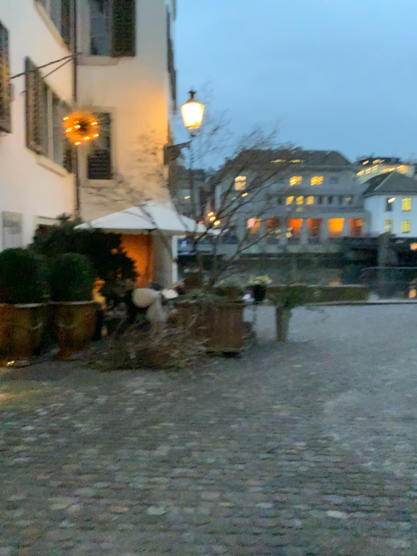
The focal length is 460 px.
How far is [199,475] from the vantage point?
2795 millimetres

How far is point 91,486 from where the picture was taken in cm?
260

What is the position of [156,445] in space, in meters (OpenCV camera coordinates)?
(-0.36, 1.22, 3.23)

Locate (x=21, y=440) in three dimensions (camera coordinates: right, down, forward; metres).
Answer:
(-1.29, 1.17, 3.19)

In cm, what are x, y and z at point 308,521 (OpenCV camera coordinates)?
(51, 126, 233)

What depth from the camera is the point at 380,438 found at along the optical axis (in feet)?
11.4

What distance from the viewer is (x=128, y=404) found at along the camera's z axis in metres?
4.13

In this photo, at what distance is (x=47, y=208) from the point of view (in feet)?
9.26

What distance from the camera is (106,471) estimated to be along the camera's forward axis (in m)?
2.80

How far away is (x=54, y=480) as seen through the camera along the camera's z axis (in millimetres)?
2646

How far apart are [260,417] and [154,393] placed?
114cm

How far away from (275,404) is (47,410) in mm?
2015

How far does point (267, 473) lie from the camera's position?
2.86m

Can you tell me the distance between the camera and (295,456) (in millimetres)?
3135
